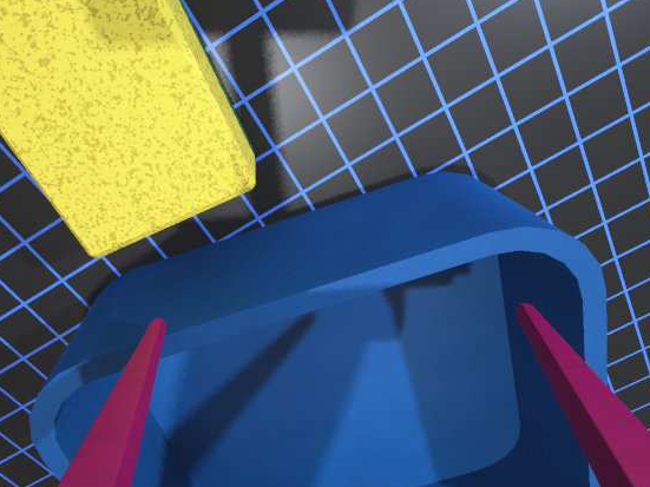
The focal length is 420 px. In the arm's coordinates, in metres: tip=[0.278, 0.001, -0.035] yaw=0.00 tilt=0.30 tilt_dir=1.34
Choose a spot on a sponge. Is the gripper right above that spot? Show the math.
Sponge: pixel (84, 76)
Going straight down, the gripper lands at: (314, 234)
Gap right in the image ≈ -0.062 m
Gap up in the image ≈ 0.066 m
Image right, in the arm's axes = (cos(yaw), sin(yaw)) = (cos(0.00), sin(0.00)) = (1.000, 0.000)
Image up, in the arm's axes = (-sin(yaw), cos(yaw)) = (0.000, 1.000)
Move = gap right × image right + gap up × image up = -0.062 × (1.000, 0.000) + 0.066 × (0.000, 1.000) = (-0.062, 0.066) m
New position = tip + move = (0.278, 0.001) + (-0.062, 0.066) = (0.216, 0.067) m
Distance to move = √((-0.062)² + 0.066²) = 0.091 m
Lined up (within 0.02 m)? 0.091 ≥ 0.02, so no
